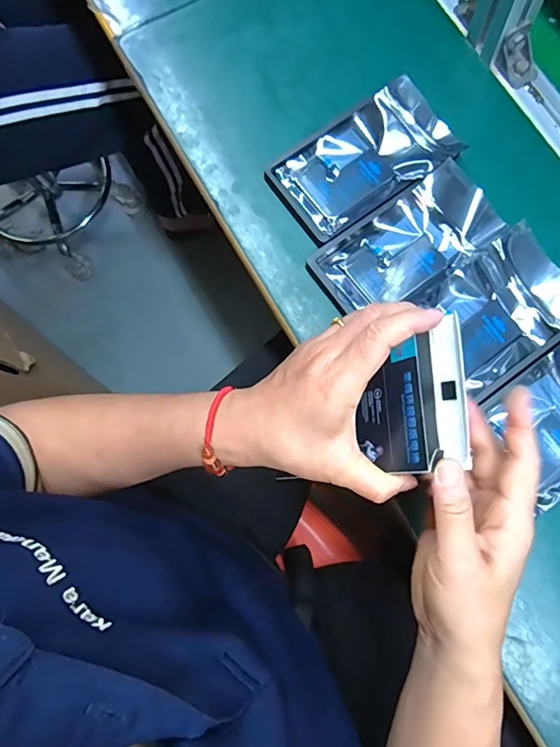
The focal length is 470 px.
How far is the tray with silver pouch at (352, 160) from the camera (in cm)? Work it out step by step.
Edge pixels: (290, 212), (433, 111)
Real size ≈ 15.8 cm
Apparent size = √((433 - 290)² + (212 - 111)²) = 175 px
Distance from the camera = focal length · real size / apparent size = 470 · 15.8 / 175 = 42.4 cm
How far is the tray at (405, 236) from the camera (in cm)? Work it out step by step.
Edge pixels: (328, 296), (482, 189)
Real size ≈ 16.2 cm
Apparent size = √((482 - 328)² + (296 - 189)²) = 188 px
Distance from the camera = focal length · real size / apparent size = 470 · 16.2 / 188 = 40.5 cm
